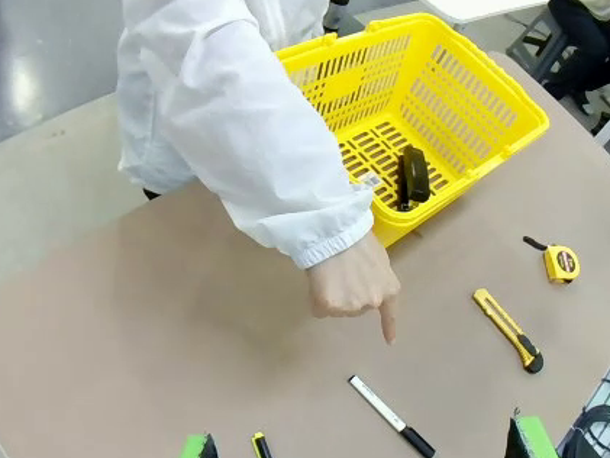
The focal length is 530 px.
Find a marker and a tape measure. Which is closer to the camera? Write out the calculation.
Marker: at (410, 436), depth ≈ 59.7 cm
Tape measure: at (562, 264), depth ≈ 78.1 cm
Depths: 59.7 < 78.1
Answer: marker
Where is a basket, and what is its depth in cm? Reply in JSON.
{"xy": [391, 86], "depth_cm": 78.8}
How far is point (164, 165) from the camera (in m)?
0.74
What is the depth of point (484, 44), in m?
2.78
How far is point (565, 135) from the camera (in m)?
0.99
